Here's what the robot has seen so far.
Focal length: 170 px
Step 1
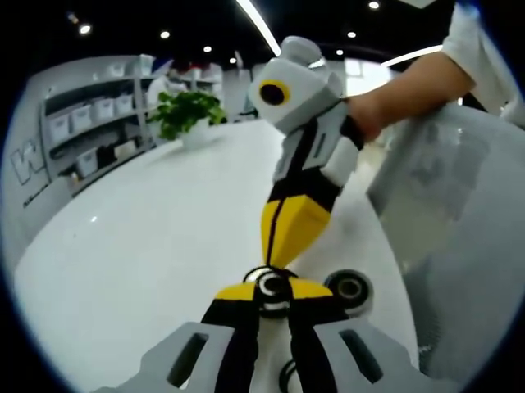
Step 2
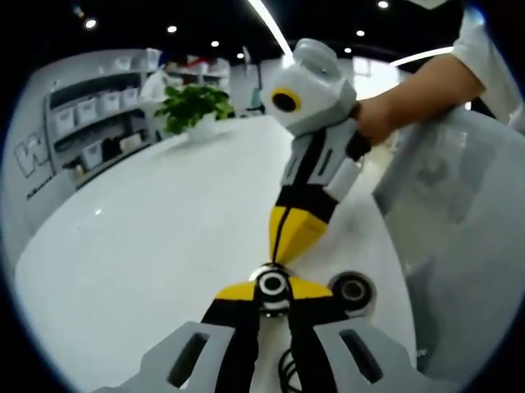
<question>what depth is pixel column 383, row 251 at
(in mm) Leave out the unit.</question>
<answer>155</answer>
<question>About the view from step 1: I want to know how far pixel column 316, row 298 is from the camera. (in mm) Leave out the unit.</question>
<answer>81</answer>
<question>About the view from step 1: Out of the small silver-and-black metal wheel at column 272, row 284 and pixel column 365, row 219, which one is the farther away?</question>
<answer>pixel column 365, row 219</answer>
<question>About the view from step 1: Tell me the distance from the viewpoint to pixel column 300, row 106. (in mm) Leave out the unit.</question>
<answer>128</answer>
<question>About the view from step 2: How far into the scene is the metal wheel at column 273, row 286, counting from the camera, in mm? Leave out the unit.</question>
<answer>120</answer>
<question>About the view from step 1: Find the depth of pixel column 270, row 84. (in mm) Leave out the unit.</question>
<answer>120</answer>
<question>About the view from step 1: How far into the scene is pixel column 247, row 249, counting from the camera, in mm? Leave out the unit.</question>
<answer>184</answer>
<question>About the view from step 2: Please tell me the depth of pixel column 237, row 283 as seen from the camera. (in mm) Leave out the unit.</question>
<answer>146</answer>
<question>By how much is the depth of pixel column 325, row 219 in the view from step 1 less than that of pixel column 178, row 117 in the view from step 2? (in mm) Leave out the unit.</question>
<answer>509</answer>
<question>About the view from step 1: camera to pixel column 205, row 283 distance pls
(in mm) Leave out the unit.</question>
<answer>148</answer>
